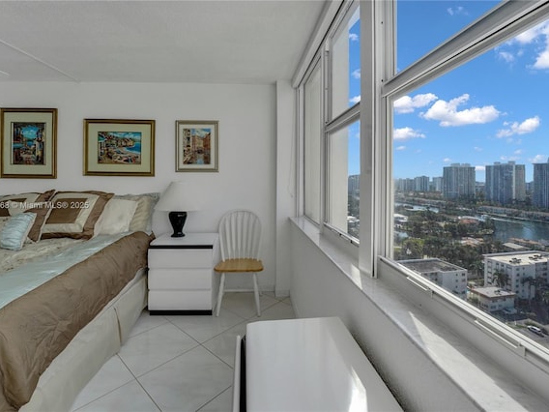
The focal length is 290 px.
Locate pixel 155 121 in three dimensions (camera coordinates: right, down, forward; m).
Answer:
(-1.41, -1.00, 3.40)

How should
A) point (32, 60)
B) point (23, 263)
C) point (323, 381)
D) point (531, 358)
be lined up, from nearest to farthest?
point (531, 358)
point (323, 381)
point (23, 263)
point (32, 60)

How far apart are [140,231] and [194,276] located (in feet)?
2.65

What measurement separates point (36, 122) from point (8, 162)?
0.58 metres

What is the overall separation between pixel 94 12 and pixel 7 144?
2365 millimetres

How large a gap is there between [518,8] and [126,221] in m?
3.25

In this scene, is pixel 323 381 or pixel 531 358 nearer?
pixel 531 358

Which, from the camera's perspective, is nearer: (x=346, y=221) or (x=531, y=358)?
(x=531, y=358)

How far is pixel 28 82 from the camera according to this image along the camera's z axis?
3343 mm

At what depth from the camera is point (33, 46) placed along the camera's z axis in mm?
2527

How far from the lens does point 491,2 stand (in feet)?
2.30

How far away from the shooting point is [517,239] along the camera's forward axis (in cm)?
64

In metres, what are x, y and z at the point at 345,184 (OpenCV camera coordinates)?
(0.48, -0.15, 1.98)

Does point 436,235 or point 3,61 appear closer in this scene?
point 436,235

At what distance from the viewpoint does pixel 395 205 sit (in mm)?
1189

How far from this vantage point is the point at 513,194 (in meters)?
0.65

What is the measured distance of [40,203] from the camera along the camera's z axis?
2988 mm

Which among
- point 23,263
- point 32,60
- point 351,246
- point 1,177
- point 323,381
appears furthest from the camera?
point 1,177

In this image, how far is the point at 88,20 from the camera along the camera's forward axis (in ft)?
7.00

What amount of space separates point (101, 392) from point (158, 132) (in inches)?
103

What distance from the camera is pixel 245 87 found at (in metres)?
3.44

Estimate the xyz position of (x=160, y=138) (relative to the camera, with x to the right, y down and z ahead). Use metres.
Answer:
(-1.35, -0.80, 3.43)

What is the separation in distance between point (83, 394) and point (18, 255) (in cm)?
117
